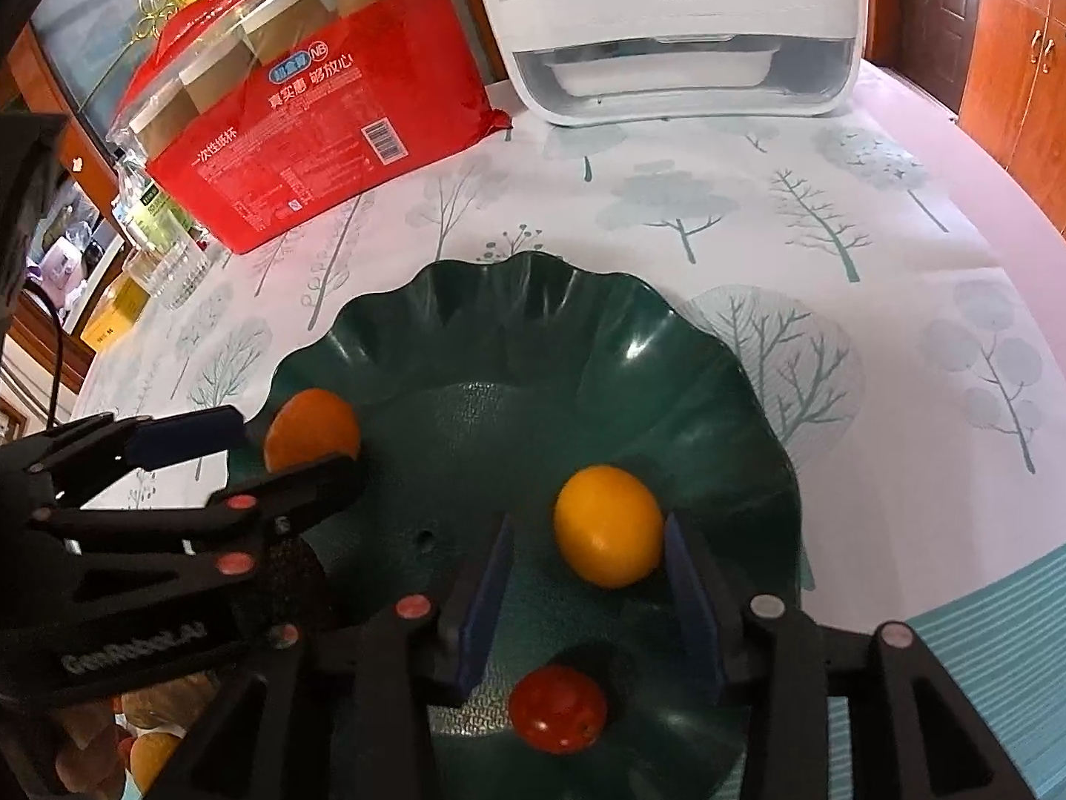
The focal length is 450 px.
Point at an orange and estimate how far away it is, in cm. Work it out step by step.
Position in the image: (608, 529)
Endpoints: (607, 465), (607, 587)
Span in the image = 587 − 465 = 122 px
True span ≈ 3.5 cm
Distance from the camera = focal length × true span / span in the image = 450 × 3.5 / 122 = 12.9 cm
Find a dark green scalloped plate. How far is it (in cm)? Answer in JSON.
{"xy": [502, 378], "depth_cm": 17.8}
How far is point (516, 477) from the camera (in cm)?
15.8
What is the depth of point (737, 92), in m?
0.257
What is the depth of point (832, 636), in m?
0.072
